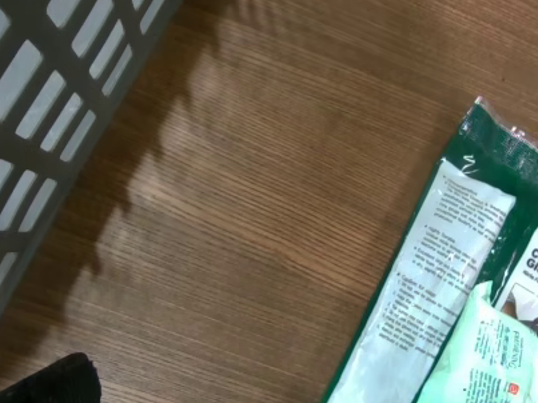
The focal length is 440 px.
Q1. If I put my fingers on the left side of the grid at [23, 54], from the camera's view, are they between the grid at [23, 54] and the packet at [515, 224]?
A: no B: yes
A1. A: no

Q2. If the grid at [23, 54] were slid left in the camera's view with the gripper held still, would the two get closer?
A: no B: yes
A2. A: no

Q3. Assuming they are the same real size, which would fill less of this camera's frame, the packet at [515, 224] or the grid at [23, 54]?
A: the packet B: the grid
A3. A: the packet

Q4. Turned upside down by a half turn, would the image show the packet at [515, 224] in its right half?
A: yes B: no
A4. B: no

